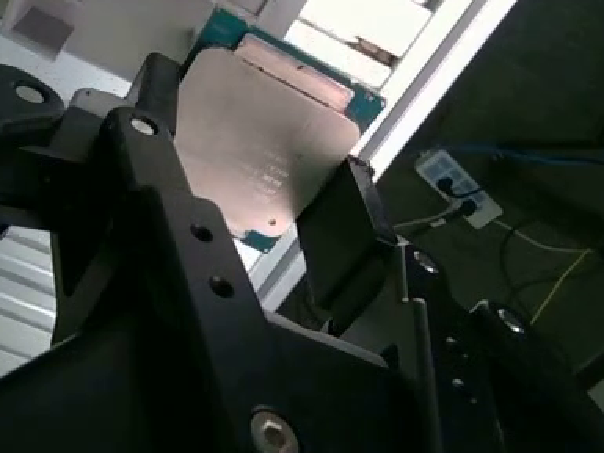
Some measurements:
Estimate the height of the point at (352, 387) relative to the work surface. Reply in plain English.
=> Its height is 29.3 cm.
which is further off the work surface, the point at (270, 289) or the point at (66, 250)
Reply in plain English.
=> The point at (66, 250) is higher.
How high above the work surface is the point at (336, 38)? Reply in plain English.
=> It's 0.0 cm up.
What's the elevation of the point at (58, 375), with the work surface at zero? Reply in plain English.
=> It's 30.6 cm up.
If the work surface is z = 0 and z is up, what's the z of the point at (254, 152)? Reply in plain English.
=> Its height is 22.3 cm.
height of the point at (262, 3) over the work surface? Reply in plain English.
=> It's 1.8 cm up.
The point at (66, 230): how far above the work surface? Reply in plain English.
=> It's 26.6 cm up.
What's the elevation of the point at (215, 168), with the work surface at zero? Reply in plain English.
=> It's 22.4 cm up.
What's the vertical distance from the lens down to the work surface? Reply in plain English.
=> It's 34.9 cm up.
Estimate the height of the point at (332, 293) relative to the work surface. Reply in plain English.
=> It's 25.0 cm up.
